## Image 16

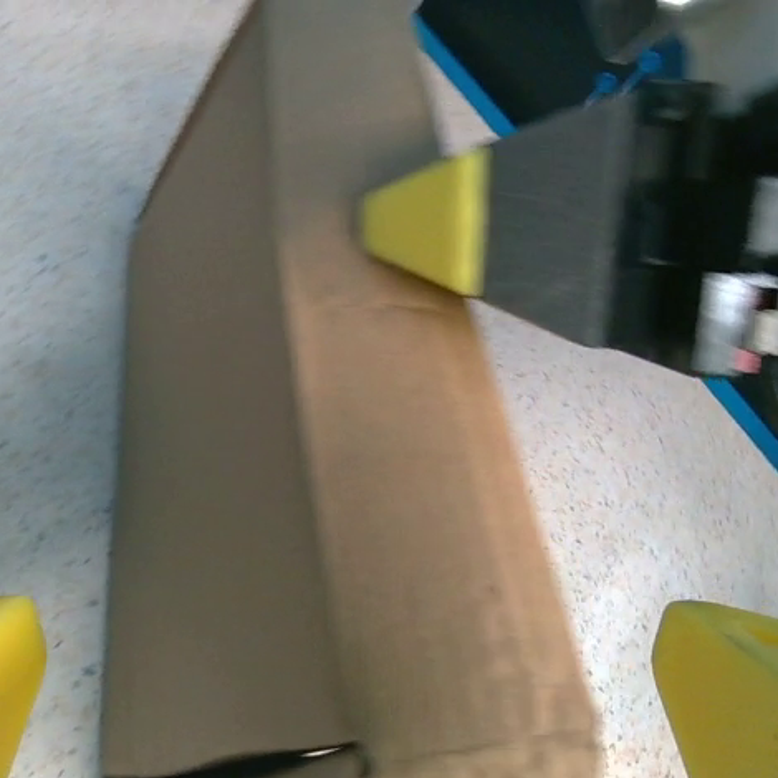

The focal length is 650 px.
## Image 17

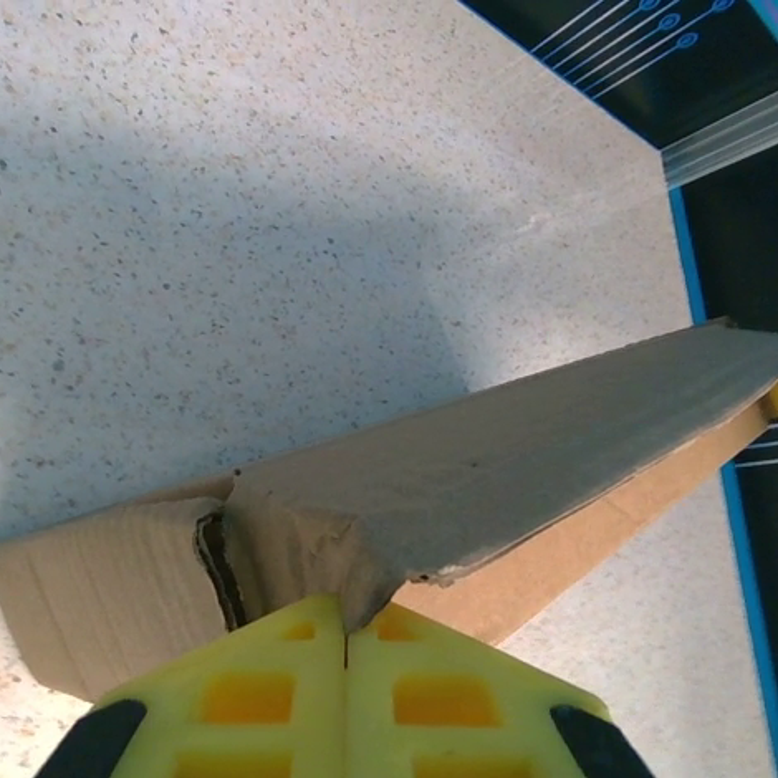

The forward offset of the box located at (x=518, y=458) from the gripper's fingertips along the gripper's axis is 44mm.
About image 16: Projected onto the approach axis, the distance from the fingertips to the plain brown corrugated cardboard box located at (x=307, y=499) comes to 57mm.
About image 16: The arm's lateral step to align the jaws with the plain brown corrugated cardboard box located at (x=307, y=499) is 10mm to the left.
